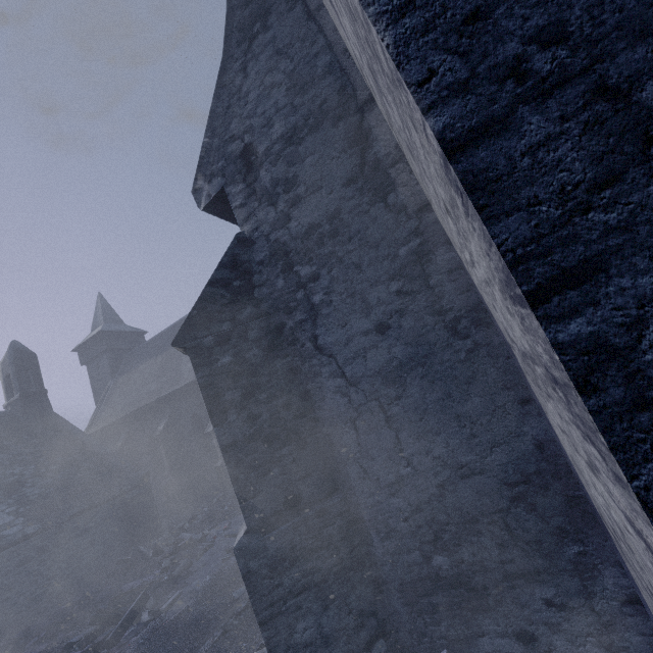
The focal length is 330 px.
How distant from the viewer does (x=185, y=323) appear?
425 cm

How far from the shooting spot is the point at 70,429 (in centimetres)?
1775

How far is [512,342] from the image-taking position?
236 cm

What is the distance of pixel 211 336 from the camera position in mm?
4305

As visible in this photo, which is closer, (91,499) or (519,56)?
(519,56)

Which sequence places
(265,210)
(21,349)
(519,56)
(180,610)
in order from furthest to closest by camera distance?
(21,349) > (180,610) > (265,210) > (519,56)

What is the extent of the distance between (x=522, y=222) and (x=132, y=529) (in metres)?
19.0

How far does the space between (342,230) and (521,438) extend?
9.95ft

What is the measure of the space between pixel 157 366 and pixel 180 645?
68.1 ft

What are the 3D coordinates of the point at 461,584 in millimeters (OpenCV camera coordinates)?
(1440, 2743, 3477)

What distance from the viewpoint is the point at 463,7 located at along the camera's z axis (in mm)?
1193

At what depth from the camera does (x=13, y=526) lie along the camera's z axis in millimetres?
11922

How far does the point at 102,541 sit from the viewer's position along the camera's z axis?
45.0ft

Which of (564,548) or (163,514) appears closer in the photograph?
(564,548)

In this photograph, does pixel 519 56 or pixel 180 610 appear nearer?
pixel 519 56

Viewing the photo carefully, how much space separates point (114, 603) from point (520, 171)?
11955mm

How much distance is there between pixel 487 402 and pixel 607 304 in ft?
8.67

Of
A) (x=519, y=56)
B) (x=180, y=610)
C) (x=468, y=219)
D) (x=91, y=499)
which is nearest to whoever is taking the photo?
(x=519, y=56)

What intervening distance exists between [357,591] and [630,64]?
4.81 m

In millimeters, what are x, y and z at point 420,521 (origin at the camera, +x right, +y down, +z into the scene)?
(1059, 2193, 3664)

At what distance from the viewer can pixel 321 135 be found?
13.9ft

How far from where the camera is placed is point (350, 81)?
408 cm

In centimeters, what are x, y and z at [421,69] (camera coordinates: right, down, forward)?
(37, -98, 125)
